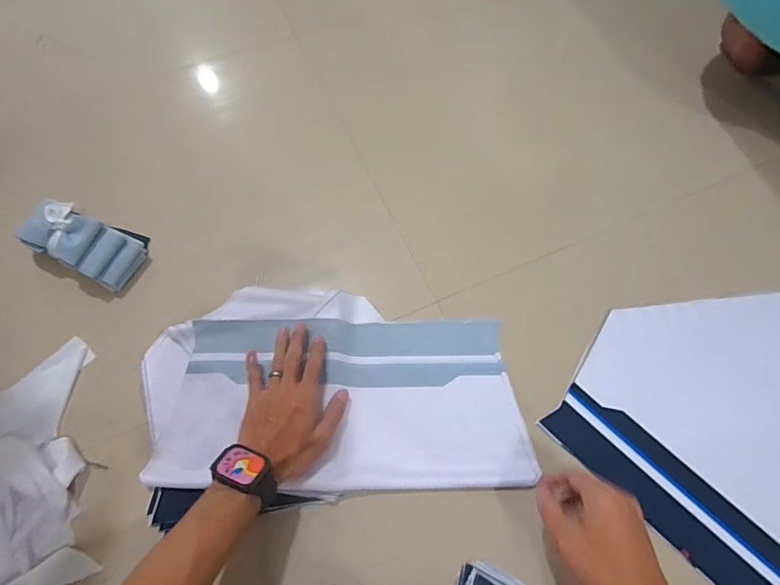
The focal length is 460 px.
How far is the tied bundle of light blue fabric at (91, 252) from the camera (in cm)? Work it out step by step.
Endpoints: (32, 213), (139, 271)
Real size ≈ 16.4 cm
Apparent size = √((139 − 32)² + (271 − 213)²) = 122 px
Distance = focal length × real size ÷ apparent size = 460 × 16.4 ÷ 122 = 61.8 cm
